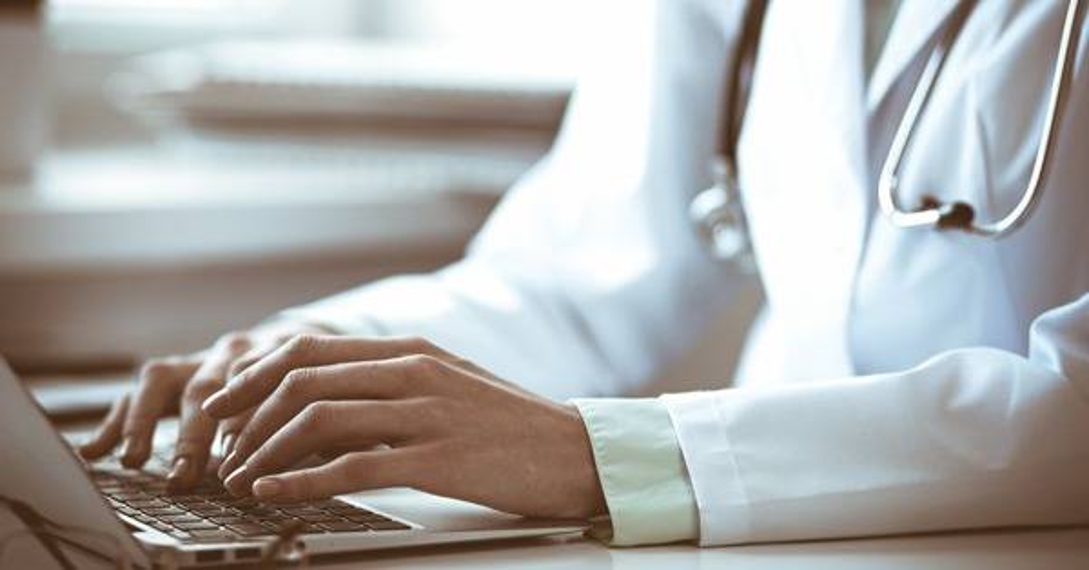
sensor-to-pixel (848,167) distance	48.2 in
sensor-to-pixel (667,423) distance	40.4 in
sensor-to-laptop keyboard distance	38.7 in
